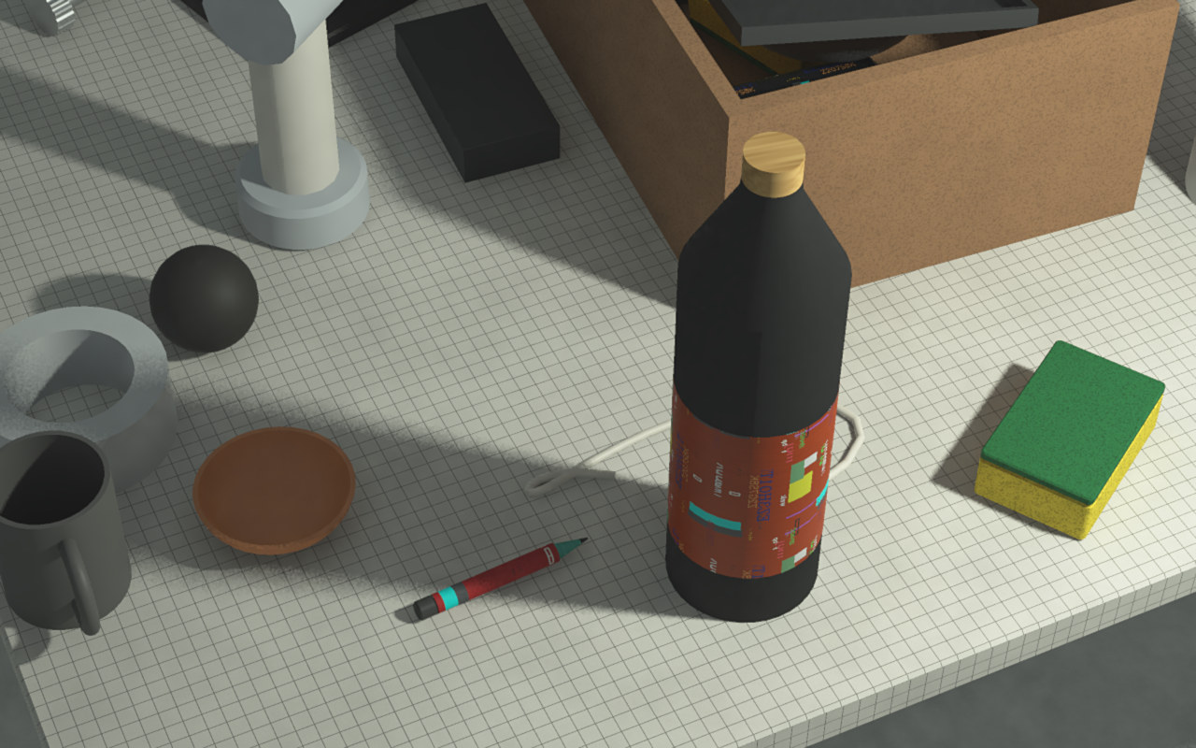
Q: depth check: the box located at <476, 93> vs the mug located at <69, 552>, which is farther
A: The box is further.
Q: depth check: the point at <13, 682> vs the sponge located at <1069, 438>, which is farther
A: The point at <13, 682> is further.
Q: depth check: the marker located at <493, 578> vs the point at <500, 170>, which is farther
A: The point at <500, 170> is further.
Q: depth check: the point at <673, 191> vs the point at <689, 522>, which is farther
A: The point at <673, 191> is further.
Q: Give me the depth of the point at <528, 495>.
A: The depth is 4.6 feet.
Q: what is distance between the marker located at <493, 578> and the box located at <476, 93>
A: approx 1.3 feet
